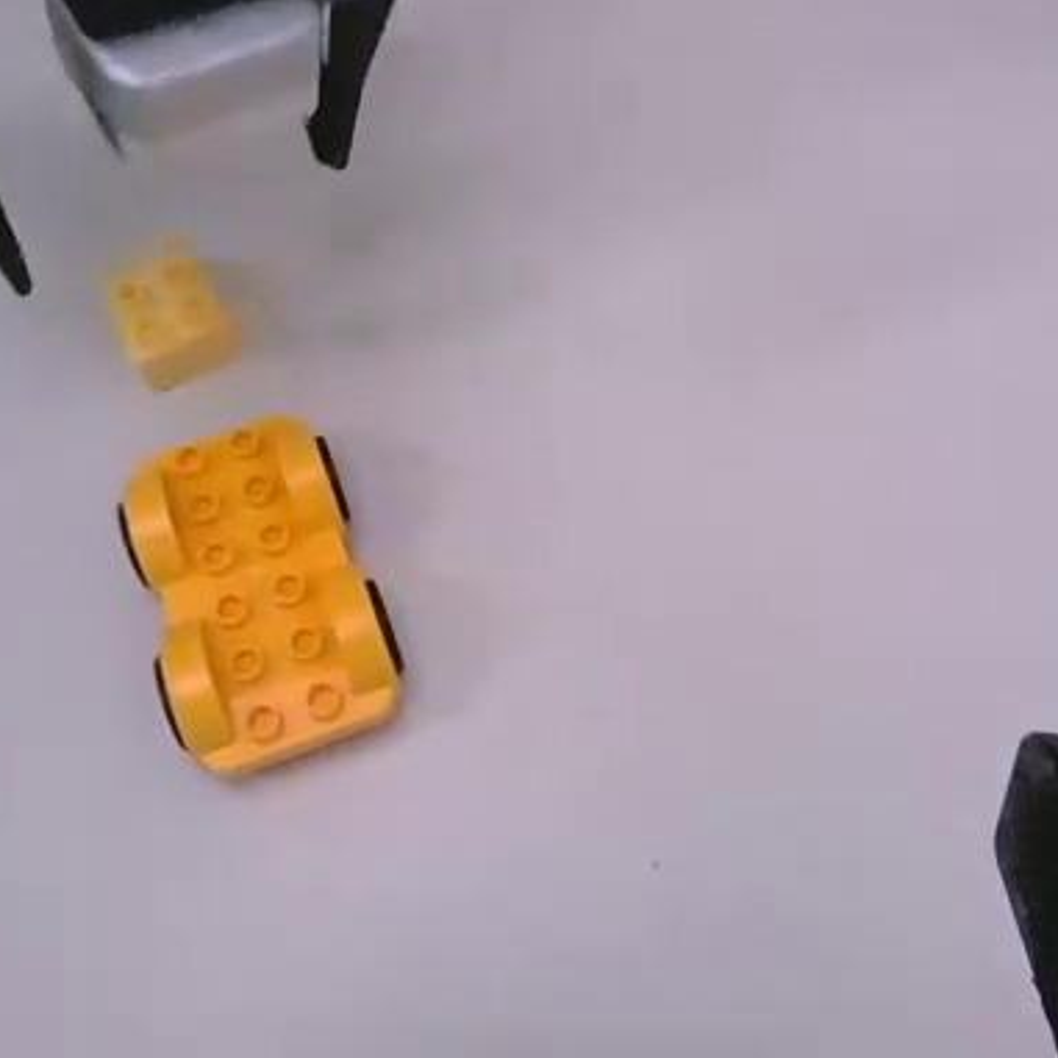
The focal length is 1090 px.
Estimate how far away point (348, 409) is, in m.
0.343
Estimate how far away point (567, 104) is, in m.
0.408
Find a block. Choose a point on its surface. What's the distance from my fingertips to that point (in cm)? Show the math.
Where the fingertips would meet: at (475, 803), depth ≈ 9.5 cm
Block: at (176, 329), depth ≈ 33.7 cm
Forward = object depth - fingertip depth = 33.7 - 9.5 = 24.2 cm
Right of the fingertips ≈ -9.1 cm
Down from the fingertips ≈ -5.8 cm
Total distance = √(forward² + right² + down²) = √(24.2² + (-9.1)² + (-5.8)²) = 26.5 cm
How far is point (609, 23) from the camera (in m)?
0.429
